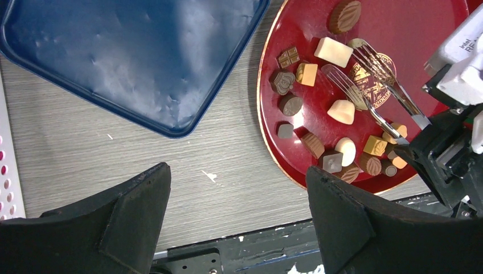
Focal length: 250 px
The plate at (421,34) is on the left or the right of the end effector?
Right.
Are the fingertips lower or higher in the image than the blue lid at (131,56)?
Lower.
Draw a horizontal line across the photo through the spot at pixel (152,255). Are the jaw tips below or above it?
Above.
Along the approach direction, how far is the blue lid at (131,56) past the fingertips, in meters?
0.130 meters.
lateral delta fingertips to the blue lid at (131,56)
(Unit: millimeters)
Left by 104 millimeters.
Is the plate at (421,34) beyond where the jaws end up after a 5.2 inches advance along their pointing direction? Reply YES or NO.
YES.
